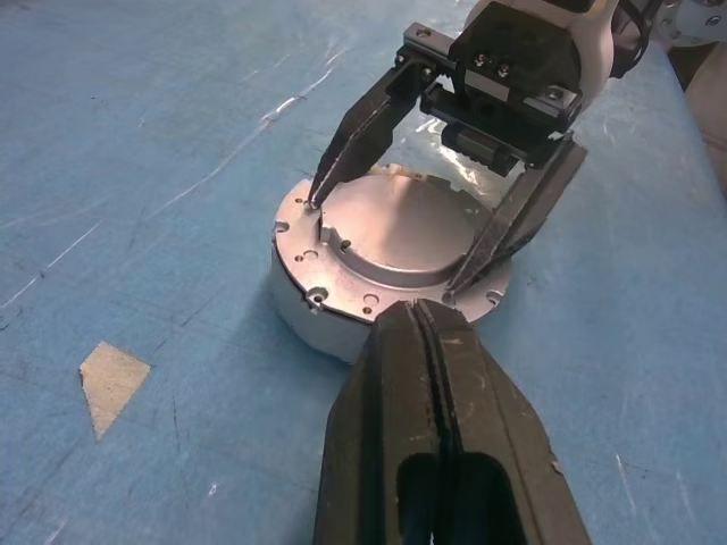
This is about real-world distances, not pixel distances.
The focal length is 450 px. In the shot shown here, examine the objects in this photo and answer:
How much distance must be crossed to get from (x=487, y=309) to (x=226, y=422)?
99mm

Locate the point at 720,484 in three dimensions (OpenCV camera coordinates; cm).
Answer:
(12.9, 7.6, 15.9)

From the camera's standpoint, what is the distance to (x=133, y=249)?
19.8 cm

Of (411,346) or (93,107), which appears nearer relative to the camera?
(411,346)

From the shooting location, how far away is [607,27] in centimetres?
15.8

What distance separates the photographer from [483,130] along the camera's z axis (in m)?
0.19

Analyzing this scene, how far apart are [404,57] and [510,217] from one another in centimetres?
8.2

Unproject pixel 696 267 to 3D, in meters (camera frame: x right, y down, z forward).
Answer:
(0.176, -0.005, 0.233)

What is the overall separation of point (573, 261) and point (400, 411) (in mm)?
195

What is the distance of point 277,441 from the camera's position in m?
0.15

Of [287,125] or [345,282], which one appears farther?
[287,125]

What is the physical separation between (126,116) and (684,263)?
328 millimetres

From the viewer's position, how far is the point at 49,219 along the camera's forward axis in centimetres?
20.4

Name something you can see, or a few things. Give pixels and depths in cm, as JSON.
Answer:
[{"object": "lid", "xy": [399, 226], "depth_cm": 16.3}, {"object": "motor housing", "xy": [298, 323], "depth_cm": 16.0}]

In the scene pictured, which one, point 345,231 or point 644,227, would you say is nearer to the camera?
point 345,231

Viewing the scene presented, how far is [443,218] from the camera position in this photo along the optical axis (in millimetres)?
167

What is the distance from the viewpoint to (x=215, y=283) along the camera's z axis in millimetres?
191

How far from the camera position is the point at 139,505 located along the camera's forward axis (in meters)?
0.14
